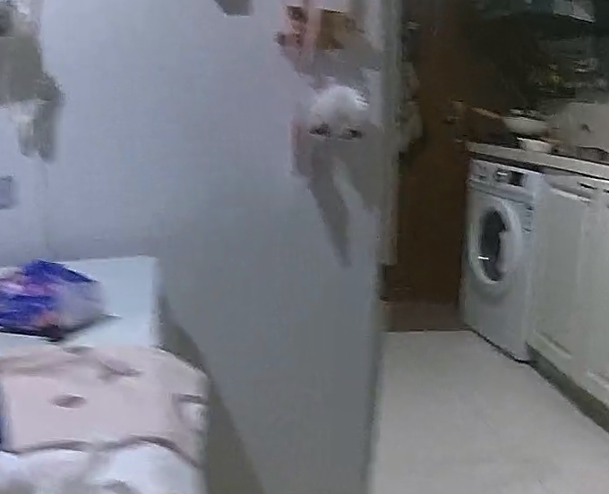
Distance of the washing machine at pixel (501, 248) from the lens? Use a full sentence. Seen from the camera, the washing machine at pixel (501, 248) lies at a depth of 2.93 m.
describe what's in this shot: A blurry indoor view past a pale wall with things hanging on it, with a white table and a blue-purple packet on the left and a kitchen area with white cabinets and a front-loading washer on the right.
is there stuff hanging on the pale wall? yes, a few items
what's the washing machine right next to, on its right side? white kitchen cabinets
